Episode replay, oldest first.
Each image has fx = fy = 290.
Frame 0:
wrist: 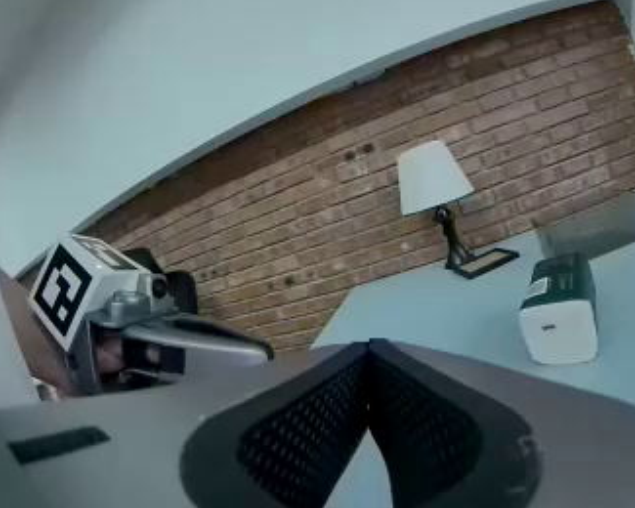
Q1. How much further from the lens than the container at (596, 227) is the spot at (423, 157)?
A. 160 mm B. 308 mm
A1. B. 308 mm

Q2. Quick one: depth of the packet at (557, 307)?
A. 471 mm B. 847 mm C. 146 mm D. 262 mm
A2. D. 262 mm

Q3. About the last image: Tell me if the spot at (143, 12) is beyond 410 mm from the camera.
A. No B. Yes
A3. B. Yes

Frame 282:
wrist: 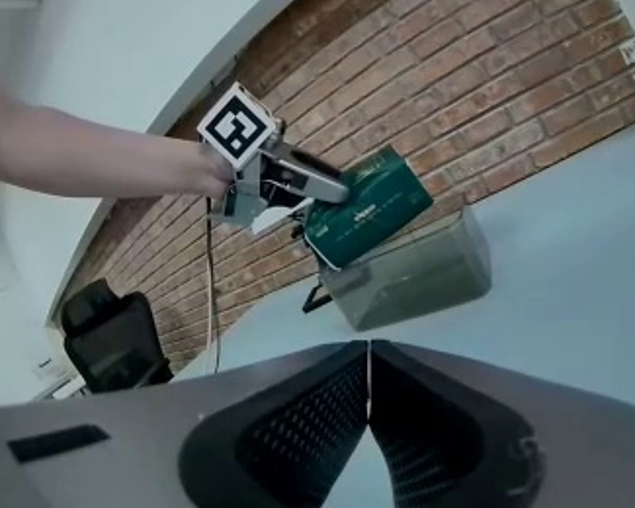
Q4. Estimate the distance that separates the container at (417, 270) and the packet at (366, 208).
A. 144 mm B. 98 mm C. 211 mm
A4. B. 98 mm

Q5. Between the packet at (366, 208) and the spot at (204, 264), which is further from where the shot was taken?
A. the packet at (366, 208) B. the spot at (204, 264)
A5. B. the spot at (204, 264)

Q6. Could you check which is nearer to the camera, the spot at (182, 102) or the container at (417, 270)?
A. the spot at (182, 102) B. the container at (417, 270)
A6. B. the container at (417, 270)

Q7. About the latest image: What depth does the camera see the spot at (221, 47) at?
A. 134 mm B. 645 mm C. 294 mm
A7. B. 645 mm

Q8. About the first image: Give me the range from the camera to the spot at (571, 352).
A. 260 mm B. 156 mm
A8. A. 260 mm

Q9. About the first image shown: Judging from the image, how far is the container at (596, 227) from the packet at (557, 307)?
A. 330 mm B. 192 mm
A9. A. 330 mm

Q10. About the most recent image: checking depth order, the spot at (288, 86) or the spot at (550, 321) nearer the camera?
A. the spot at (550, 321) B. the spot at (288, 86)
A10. A. the spot at (550, 321)

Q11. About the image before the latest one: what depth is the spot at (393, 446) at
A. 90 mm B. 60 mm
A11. A. 90 mm

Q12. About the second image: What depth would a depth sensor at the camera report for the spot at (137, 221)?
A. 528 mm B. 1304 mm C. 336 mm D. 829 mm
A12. B. 1304 mm

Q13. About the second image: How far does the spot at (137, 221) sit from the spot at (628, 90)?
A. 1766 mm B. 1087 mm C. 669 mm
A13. A. 1766 mm

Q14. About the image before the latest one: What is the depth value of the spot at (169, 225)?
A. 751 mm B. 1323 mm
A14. B. 1323 mm

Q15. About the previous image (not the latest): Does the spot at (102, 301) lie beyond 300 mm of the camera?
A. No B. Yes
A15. A. No

